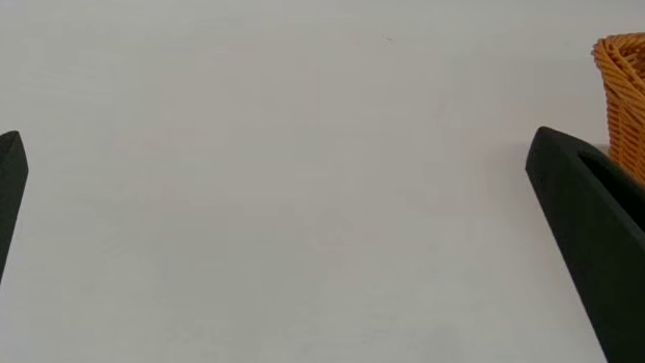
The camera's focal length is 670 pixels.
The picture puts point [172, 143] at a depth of 45 centimetres.
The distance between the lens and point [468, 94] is 56 centimetres.
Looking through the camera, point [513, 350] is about 37 centimetres away.
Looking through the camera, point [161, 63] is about 53 centimetres away.
